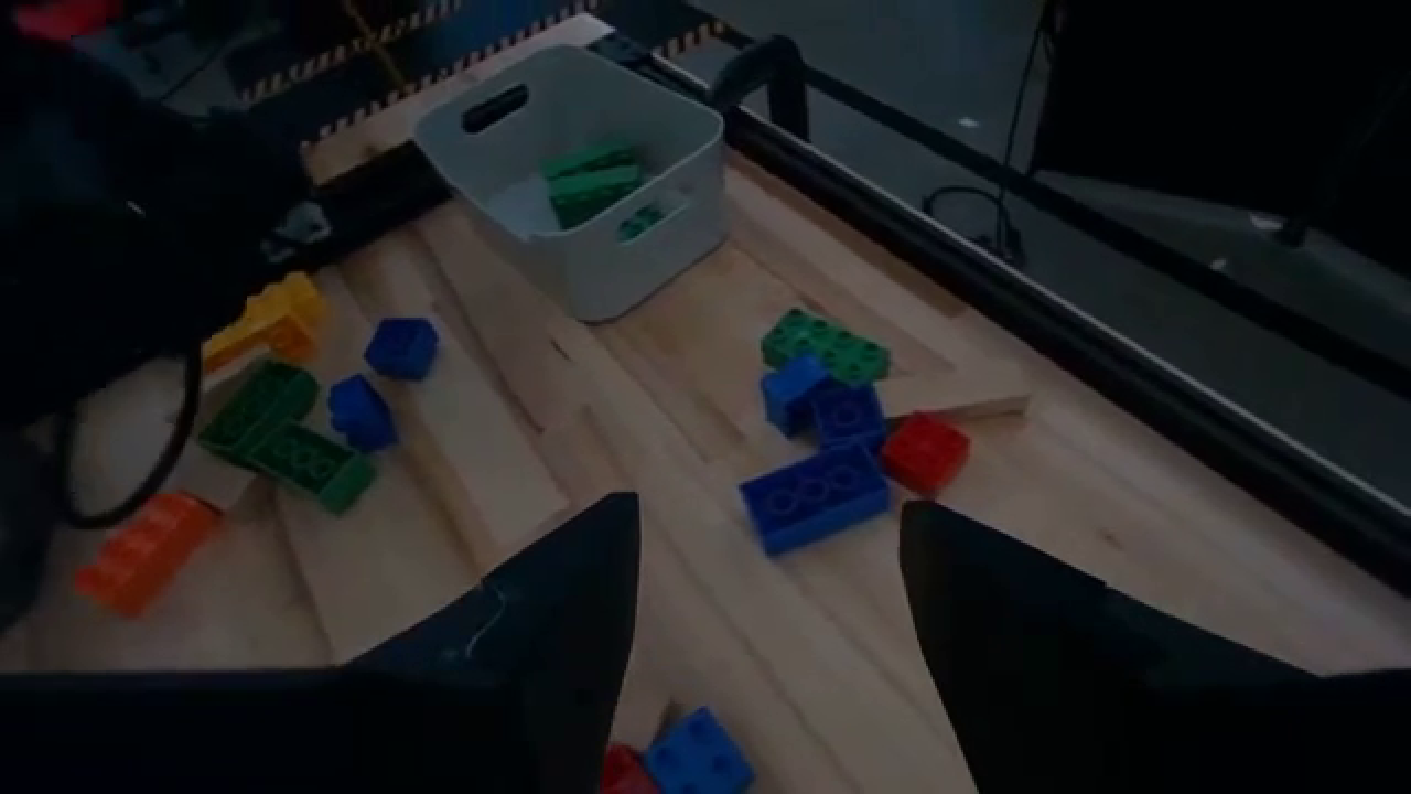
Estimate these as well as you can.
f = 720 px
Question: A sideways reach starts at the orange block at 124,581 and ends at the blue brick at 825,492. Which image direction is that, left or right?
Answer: right

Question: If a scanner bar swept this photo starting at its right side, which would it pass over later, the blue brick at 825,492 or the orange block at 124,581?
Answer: the orange block

